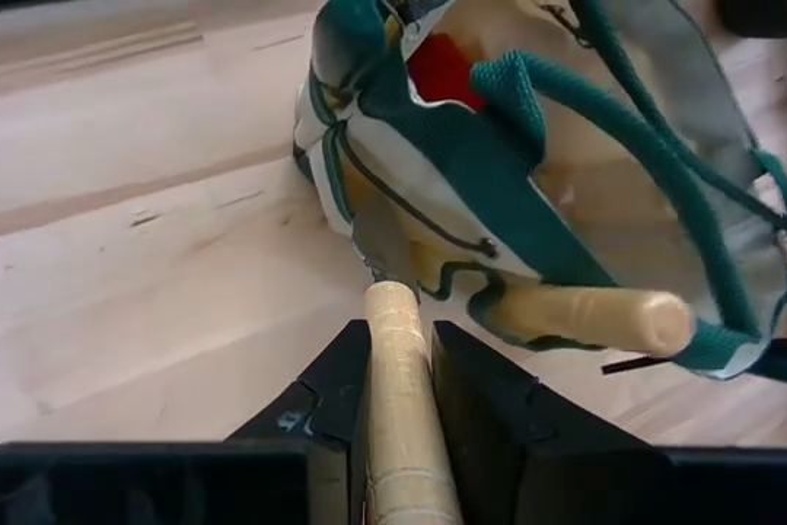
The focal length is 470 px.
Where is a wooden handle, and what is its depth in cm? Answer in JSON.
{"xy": [618, 318], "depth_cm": 14.1}
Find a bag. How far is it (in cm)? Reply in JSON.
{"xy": [534, 117], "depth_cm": 14.5}
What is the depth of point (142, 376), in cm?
24.7
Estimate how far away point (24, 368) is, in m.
0.227
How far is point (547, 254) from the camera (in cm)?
16.6
